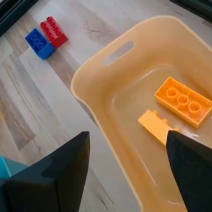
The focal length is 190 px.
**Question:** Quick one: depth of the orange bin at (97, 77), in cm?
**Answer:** 24.6 centimeters

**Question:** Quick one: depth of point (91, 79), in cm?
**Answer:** 24.2 centimeters

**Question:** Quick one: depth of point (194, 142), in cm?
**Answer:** 8.7 centimeters

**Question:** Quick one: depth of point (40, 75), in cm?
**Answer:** 36.4 centimeters

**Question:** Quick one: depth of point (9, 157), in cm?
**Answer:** 32.7 centimeters

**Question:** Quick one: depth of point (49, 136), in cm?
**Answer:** 31.0 centimeters

